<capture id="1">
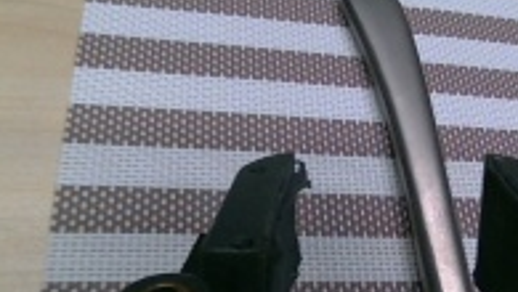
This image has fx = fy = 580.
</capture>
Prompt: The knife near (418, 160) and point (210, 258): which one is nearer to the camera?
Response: point (210, 258)

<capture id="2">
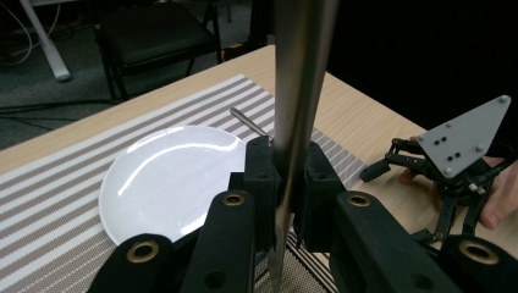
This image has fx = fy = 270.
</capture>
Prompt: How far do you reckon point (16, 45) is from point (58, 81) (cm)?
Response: 52.0

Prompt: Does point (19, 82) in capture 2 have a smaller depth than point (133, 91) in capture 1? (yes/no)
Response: no

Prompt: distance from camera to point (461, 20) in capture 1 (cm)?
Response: 18.1

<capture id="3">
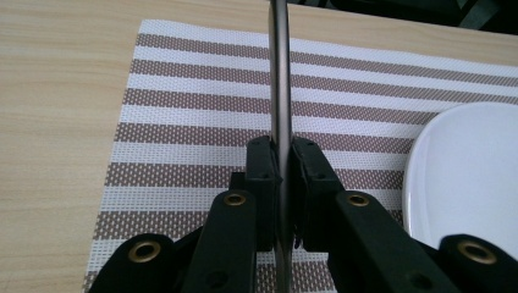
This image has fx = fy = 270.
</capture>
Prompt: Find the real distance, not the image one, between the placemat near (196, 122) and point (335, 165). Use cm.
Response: 7.8

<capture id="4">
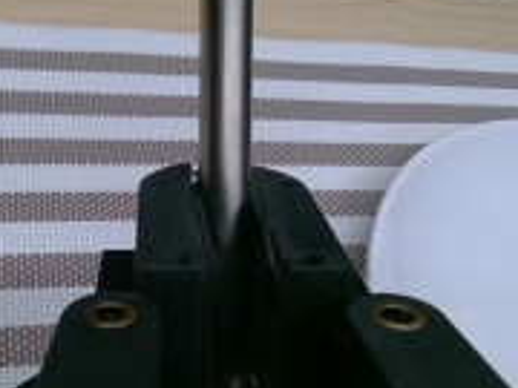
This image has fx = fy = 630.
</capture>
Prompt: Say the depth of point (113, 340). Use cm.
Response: 6.6

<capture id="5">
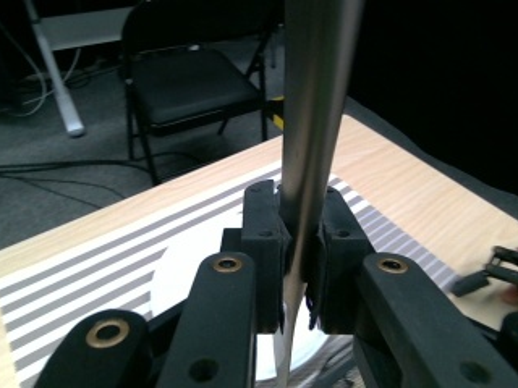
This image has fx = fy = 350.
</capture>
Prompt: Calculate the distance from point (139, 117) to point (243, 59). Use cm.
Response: 136.7

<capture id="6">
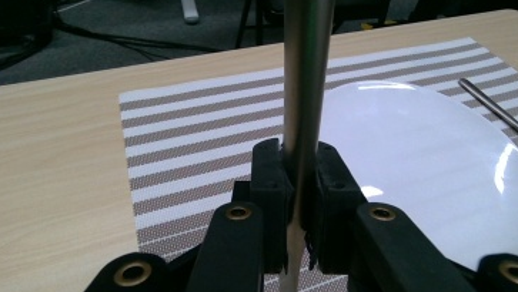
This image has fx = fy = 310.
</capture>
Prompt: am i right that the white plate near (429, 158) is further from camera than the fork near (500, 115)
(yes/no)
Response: no

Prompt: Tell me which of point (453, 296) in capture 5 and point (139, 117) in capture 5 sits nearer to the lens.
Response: point (453, 296) in capture 5

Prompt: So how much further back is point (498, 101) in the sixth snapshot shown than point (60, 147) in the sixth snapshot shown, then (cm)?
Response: 6.5

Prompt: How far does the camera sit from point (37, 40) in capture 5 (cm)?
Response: 169.4

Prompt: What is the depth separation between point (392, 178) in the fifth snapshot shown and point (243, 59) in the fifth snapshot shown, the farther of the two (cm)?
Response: 170.0

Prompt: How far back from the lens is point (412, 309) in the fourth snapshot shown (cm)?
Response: 7.7

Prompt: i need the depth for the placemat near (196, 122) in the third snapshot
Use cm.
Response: 14.0

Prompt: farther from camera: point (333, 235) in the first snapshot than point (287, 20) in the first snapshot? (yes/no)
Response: no

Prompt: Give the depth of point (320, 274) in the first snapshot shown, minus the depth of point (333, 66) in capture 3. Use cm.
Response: -5.4

